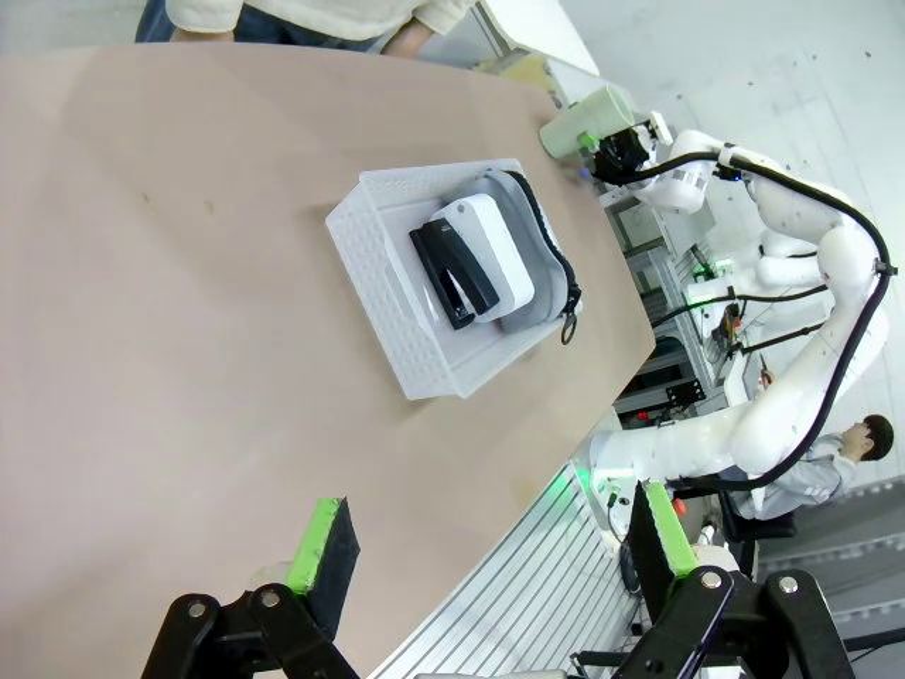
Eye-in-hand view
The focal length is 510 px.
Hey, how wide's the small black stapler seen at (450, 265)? Measured across, the small black stapler seen at (450, 265) comes to 53 millimetres.
